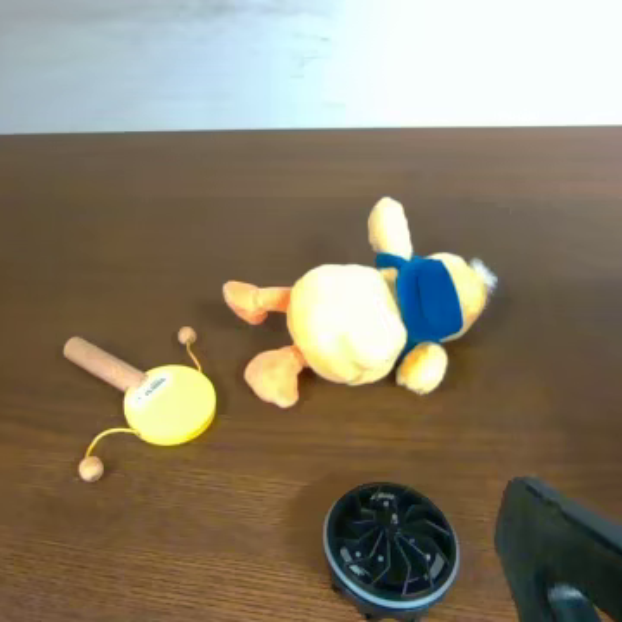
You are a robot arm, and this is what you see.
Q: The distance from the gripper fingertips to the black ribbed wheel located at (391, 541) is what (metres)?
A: roughly 0.148 metres
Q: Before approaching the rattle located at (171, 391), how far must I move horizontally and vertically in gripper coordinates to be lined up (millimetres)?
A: left 36 millimetres, down 102 millimetres
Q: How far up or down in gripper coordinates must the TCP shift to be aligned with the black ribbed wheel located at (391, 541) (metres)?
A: down 0.104 metres
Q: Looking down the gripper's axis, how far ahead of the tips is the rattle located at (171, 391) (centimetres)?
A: roughly 18.7 centimetres
